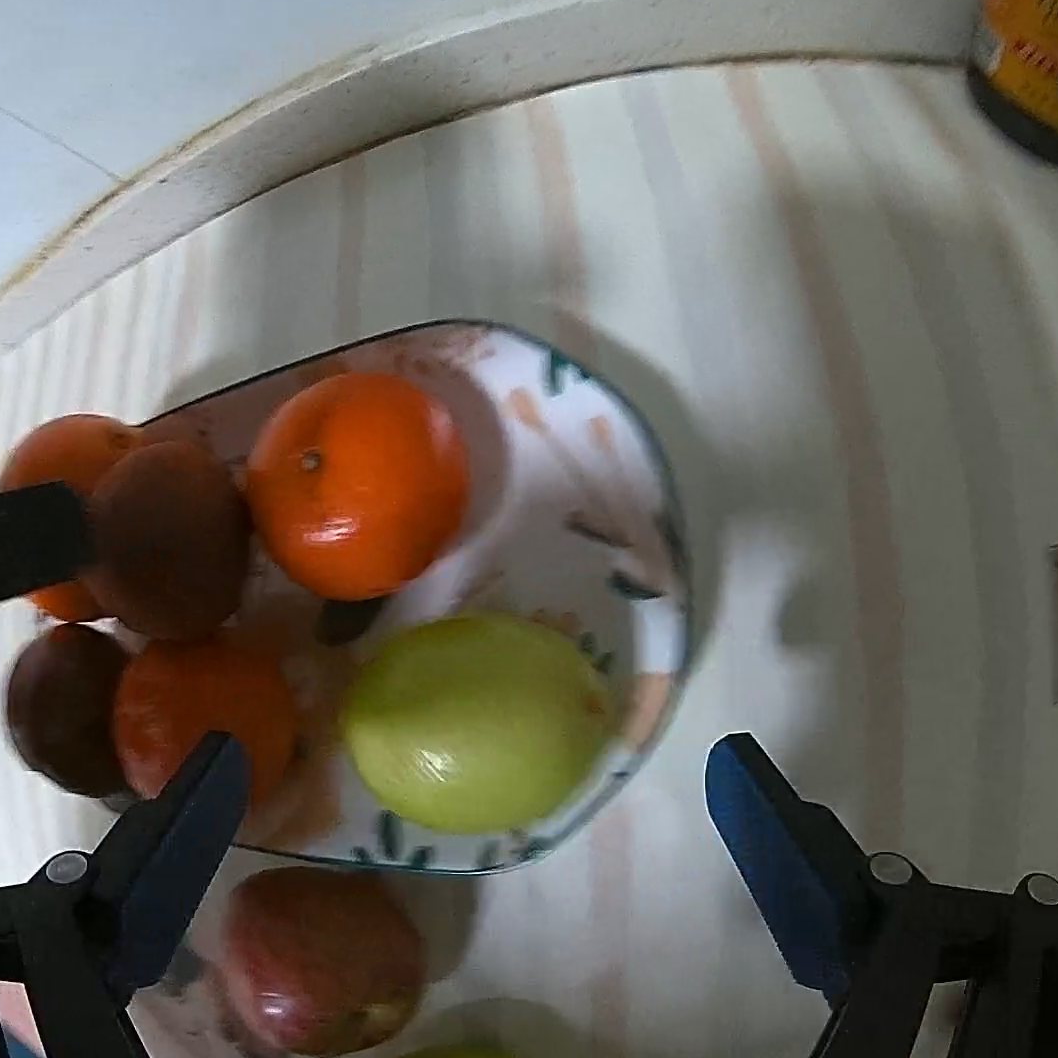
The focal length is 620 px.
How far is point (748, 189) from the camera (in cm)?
16.5
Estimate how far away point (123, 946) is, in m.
0.061
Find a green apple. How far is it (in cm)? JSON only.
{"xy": [477, 718], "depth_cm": 12.1}
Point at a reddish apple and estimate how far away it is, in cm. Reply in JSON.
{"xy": [321, 962], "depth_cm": 13.9}
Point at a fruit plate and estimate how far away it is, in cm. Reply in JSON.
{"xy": [571, 533], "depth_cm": 16.8}
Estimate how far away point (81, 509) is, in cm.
9.7
